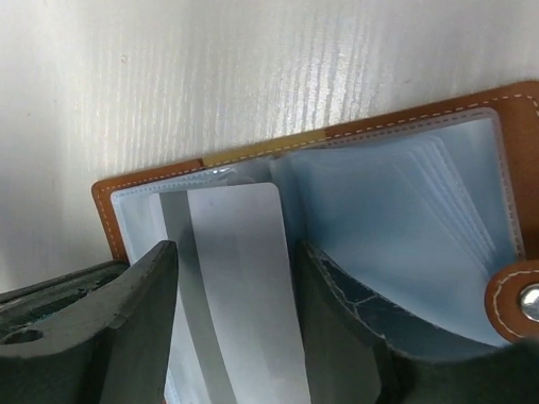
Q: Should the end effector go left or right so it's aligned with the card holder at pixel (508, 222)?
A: right
